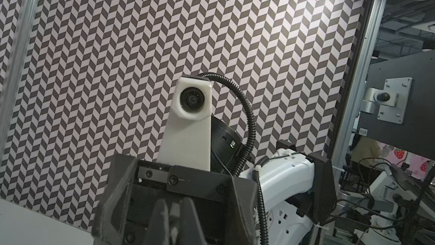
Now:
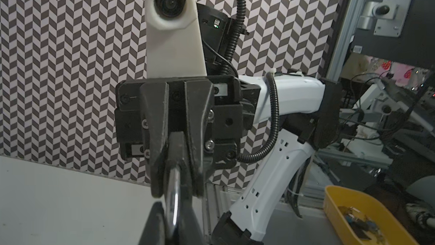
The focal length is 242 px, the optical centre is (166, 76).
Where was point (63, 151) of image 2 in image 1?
[60, 201]
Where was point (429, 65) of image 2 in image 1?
[433, 155]
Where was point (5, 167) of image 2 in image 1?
out of view
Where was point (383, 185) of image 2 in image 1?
out of view
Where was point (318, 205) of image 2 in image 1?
out of view
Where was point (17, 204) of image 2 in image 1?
out of view
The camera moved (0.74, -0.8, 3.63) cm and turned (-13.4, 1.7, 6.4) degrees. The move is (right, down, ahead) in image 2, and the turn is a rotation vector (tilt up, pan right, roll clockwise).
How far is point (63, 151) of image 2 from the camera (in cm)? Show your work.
In image 1: (60, 201)
Lens distortion: small, but non-square pixels can throw off triangulation
Estimated depth ≈ 82.1 cm
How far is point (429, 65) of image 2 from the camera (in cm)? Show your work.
In image 1: (433, 155)
Lens distortion: small, but non-square pixels can throw off triangulation
Estimated depth ≈ 49.1 cm
